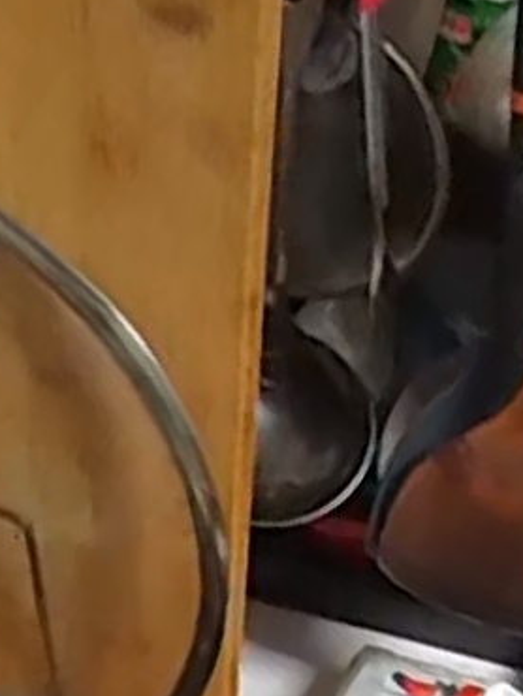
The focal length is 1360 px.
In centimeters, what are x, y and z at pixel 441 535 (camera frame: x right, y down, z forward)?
(8.0, 8.3, 59.9)

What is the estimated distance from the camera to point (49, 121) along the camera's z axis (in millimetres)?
491

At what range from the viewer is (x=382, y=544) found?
2.015 ft

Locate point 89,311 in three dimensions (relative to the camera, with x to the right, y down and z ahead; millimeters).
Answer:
(-63, -13, 517)

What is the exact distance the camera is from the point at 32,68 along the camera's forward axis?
48.3 cm

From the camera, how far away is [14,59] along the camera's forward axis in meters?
0.483

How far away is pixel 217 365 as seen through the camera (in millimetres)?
525

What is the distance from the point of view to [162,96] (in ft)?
1.551

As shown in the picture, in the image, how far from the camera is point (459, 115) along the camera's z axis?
2.114 ft

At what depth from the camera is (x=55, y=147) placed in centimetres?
49.5

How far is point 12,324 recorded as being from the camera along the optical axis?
53.8 cm

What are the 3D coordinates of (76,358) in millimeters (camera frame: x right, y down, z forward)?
(-71, 4, 540)
